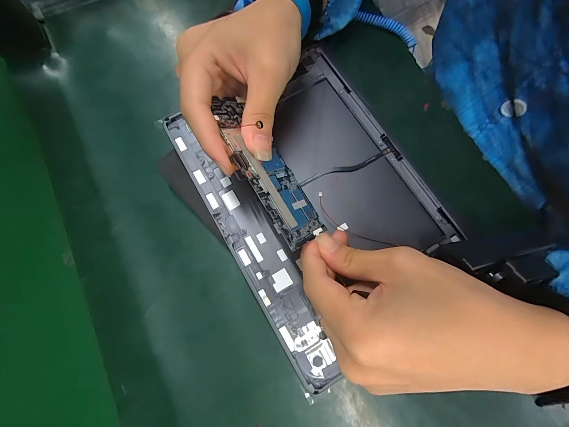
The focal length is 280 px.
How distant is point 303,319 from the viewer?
0.214 meters

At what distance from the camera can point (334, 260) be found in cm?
19.4

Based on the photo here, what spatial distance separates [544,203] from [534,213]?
13 mm

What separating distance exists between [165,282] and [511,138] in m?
0.363

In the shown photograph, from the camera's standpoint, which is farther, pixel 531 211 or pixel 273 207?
pixel 531 211

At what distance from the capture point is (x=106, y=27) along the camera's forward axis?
31.0 centimetres

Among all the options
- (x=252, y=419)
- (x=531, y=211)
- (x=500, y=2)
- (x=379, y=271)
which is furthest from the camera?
(x=531, y=211)

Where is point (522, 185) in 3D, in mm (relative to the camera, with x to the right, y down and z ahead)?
(248, -29, 293)

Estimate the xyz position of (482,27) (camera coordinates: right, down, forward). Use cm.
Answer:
(18.9, -17.7, 26.8)

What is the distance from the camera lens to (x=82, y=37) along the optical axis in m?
0.306

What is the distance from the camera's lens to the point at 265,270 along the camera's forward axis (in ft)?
0.735

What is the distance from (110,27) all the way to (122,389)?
14.30 inches

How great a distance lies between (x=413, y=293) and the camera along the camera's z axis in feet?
0.503

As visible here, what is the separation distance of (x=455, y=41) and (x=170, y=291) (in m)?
0.378

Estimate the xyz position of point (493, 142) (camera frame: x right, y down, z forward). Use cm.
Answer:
(22.1, -7.5, 29.7)

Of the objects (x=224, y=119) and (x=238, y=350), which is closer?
(x=224, y=119)

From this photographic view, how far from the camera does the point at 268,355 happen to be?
232mm

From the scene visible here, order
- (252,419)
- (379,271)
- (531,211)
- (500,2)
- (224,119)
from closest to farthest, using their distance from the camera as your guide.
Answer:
1. (379,271)
2. (224,119)
3. (252,419)
4. (500,2)
5. (531,211)

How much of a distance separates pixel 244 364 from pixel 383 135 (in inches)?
9.02

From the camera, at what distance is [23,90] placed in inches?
11.37

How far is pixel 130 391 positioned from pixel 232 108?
0.234m

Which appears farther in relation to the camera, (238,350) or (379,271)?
(238,350)

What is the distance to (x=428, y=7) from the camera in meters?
0.521
